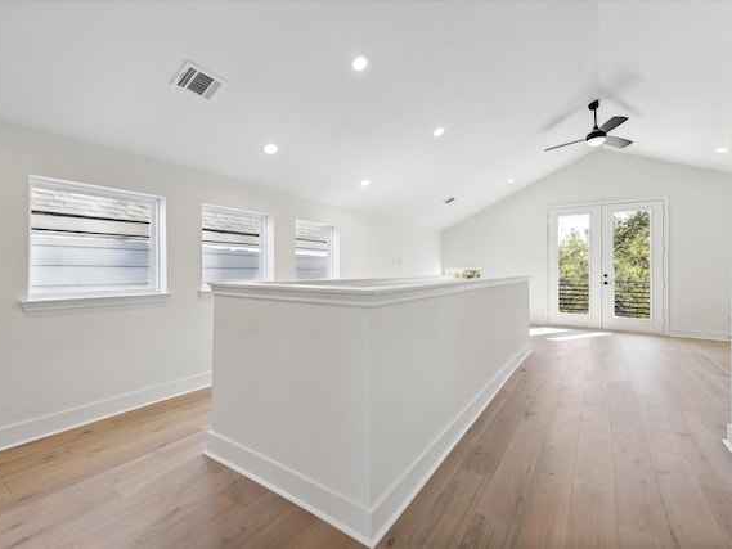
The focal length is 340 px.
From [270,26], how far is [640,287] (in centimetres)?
668

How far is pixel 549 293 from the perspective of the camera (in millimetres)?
6571

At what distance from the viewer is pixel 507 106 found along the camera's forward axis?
12.2 feet

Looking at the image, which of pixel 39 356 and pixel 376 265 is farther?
pixel 376 265

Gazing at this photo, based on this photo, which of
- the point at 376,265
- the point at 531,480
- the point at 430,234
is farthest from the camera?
the point at 430,234

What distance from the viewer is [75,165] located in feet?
8.35

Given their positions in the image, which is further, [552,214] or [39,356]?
[552,214]

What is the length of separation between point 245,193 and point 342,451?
2.99 meters

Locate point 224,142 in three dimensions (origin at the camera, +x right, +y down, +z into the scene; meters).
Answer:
(-1.23, -1.15, 3.00)

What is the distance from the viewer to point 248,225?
392cm

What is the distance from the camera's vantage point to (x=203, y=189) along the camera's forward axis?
333cm

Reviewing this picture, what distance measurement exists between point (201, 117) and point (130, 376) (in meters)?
2.15

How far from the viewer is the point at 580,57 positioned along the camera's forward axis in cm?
323

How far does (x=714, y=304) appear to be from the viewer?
519 centimetres

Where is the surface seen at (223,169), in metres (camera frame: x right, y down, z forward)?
(-1.39, -1.03, 3.36)

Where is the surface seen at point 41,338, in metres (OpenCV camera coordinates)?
(-2.23, 0.44, 2.40)

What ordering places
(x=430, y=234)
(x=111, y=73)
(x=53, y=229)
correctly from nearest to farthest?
1. (x=111, y=73)
2. (x=53, y=229)
3. (x=430, y=234)

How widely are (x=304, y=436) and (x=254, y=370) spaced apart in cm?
46

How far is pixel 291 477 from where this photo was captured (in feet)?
5.49

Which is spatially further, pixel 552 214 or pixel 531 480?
pixel 552 214

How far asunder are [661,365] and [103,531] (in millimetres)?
5049

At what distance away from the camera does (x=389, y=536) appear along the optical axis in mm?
1416

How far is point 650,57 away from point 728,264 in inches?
161
